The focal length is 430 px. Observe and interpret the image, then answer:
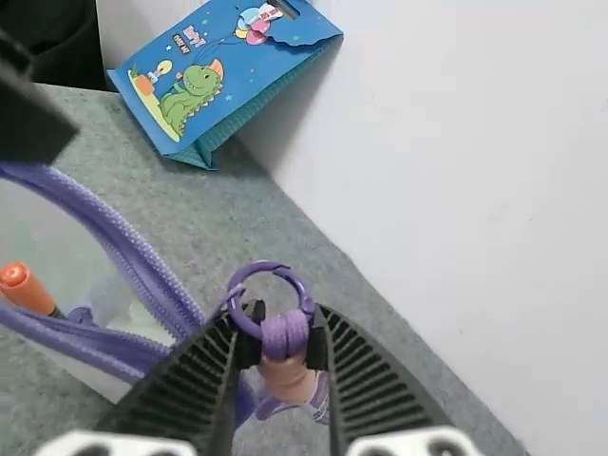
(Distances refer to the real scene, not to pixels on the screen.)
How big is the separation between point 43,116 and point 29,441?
21.5 cm

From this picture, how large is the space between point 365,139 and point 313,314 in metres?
0.425

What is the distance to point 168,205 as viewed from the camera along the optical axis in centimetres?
44.0

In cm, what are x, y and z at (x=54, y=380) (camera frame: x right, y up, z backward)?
(-16.1, -9.5, -26.8)

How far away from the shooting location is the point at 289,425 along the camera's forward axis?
0.318 meters

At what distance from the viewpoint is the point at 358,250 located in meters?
0.548

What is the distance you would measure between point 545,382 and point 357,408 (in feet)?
1.362

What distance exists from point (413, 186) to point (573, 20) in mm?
207

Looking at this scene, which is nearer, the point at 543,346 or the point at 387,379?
the point at 387,379

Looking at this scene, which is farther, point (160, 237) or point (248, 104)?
point (248, 104)

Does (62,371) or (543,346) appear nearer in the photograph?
(62,371)

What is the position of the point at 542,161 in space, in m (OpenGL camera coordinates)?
(0.210, 0.061, -0.392)

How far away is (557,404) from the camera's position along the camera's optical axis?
0.415m

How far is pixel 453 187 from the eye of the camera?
454 millimetres

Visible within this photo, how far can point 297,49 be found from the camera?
0.522 metres

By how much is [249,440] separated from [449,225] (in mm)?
294

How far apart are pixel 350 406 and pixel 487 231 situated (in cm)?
39.1

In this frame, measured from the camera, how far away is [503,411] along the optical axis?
1.435 ft

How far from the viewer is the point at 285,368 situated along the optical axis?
0.384 ft

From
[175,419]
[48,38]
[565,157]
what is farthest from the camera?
[48,38]

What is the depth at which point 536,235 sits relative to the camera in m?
0.406

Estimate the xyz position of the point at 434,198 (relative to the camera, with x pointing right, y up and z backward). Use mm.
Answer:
(134, 34, -470)

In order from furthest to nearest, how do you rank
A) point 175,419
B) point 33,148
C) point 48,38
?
point 48,38 → point 33,148 → point 175,419
